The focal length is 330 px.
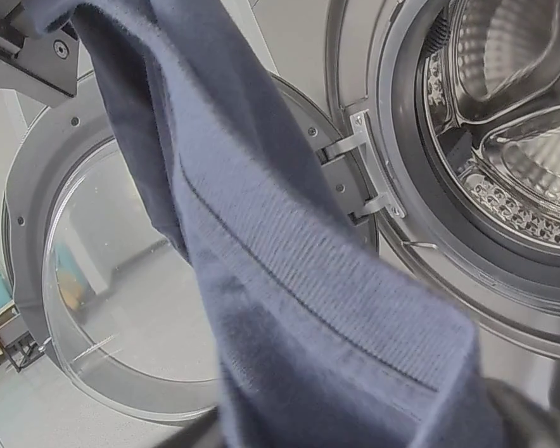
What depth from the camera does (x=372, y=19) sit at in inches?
10.33

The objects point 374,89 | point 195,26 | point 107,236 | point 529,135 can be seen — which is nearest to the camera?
point 195,26

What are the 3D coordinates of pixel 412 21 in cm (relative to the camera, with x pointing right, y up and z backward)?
(10.0, 16.6, -22.3)

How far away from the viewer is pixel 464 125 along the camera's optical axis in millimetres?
521

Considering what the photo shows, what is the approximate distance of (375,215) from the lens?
1.283 feet

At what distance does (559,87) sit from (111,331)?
683mm

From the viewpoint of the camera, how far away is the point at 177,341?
15.55 inches

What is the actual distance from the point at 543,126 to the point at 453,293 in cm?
32.3

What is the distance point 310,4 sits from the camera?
304 mm

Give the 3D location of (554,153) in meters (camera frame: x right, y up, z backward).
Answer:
(0.431, 0.114, -0.397)

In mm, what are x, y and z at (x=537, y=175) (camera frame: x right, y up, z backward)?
(425, 81, -435)

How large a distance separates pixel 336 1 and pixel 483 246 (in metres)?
0.297

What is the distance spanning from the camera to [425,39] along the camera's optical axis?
0.261 metres

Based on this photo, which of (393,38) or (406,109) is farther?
(406,109)

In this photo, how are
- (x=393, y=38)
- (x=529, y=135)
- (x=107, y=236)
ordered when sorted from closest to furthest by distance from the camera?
(x=393, y=38) < (x=107, y=236) < (x=529, y=135)

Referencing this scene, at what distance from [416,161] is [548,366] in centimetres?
27.5

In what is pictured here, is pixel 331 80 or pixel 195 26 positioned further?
pixel 331 80

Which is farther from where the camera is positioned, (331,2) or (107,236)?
(107,236)

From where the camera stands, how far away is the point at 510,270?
272 mm

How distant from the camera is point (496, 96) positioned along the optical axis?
1.440 feet

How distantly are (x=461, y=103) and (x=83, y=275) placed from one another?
2.053 ft

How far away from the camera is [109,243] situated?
0.355 m

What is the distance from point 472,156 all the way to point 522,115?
123 mm
